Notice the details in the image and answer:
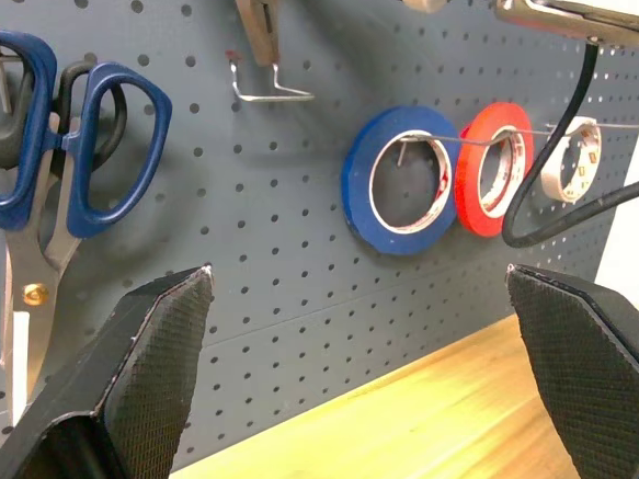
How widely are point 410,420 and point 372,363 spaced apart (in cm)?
6.7

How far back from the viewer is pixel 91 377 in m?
0.06

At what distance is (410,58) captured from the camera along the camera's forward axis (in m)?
0.31

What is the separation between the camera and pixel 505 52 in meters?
0.37

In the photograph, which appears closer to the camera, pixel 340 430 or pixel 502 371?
pixel 340 430

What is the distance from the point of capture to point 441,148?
0.34 metres

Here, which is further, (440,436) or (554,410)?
(440,436)

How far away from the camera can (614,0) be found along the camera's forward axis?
0.438 ft

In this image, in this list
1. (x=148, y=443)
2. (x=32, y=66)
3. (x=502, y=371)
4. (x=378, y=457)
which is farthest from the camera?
(x=502, y=371)

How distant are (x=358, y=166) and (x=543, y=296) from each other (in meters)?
0.22

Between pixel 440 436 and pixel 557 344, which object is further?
pixel 440 436

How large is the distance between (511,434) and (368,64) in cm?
31.4

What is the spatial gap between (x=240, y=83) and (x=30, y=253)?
13.9 centimetres

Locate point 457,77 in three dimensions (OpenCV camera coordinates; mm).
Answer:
(111, -130, 347)

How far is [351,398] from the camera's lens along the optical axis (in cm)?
37.6

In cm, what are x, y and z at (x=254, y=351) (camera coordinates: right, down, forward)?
(-5.0, 8.7, 33.5)

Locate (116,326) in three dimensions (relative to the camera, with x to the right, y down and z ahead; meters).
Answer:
(-0.033, 0.014, 0.071)

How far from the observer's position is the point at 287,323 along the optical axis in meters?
0.34

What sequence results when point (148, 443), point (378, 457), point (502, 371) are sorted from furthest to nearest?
point (502, 371), point (378, 457), point (148, 443)

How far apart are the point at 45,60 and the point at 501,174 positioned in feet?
1.20

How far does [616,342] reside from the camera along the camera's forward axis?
67mm

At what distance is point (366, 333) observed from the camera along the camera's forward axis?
0.40 meters

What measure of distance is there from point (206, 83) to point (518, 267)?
0.20m
